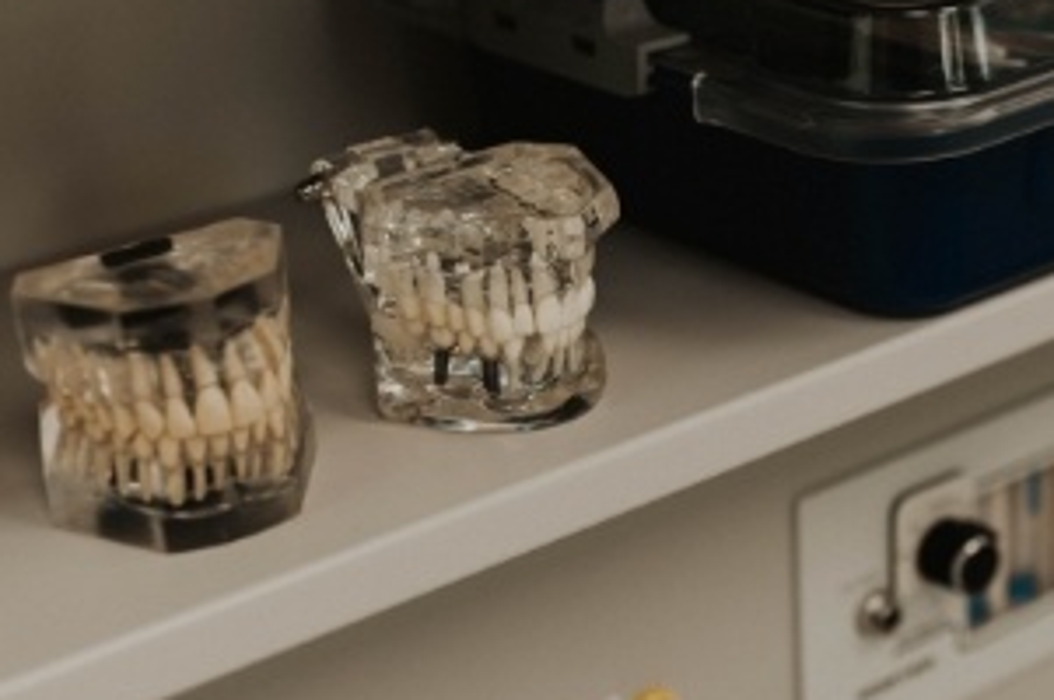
Question: For my lab report, what is the width of the dental teeth model at (169, 386)?
(A) 624 mm
(B) 291 mm
(C) 136 mm
(D) 64 mm
Answer: D

Question: depth from camera for the white shelf at (674, 407)
(A) 564 mm
(B) 1009 mm
Answer: B

Question: What's the z-distance of the dental teeth model at (169, 386) from the camera?
(A) 6885 mm
(B) 3544 mm
(C) 1824 mm
(D) 939 mm
Answer: D

